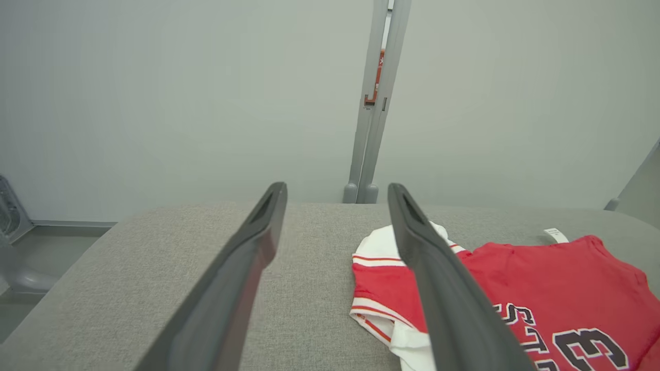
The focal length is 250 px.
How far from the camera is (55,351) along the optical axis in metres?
0.217

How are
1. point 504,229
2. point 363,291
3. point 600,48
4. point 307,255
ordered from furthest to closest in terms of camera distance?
point 600,48, point 504,229, point 307,255, point 363,291

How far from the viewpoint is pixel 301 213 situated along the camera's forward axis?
16.74 inches

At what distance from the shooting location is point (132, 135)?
646mm

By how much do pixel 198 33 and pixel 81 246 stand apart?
734 millimetres

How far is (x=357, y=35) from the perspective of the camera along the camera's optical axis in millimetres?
579

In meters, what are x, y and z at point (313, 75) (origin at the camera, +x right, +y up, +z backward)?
(-0.037, 0.248, -0.613)

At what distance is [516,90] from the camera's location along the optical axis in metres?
0.667

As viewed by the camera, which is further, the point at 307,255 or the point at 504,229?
the point at 504,229

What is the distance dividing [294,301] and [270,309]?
26mm

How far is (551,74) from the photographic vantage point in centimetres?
65.2

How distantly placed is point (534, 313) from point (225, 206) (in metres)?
0.457

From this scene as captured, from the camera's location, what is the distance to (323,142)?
703 millimetres

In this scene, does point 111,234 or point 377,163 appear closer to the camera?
point 111,234

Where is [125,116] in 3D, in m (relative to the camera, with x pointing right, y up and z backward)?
(-0.513, 0.153, -0.622)

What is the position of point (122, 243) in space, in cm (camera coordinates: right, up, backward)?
(-28.7, -9.3, -34.2)

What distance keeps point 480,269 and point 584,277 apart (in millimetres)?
176

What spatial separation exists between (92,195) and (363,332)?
0.873 metres

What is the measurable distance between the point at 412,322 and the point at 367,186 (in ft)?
1.775

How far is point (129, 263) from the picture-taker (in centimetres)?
31.2

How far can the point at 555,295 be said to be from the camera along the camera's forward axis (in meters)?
0.306

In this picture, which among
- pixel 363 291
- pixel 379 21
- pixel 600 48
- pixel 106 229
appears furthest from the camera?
pixel 106 229

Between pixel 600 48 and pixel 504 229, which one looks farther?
pixel 600 48
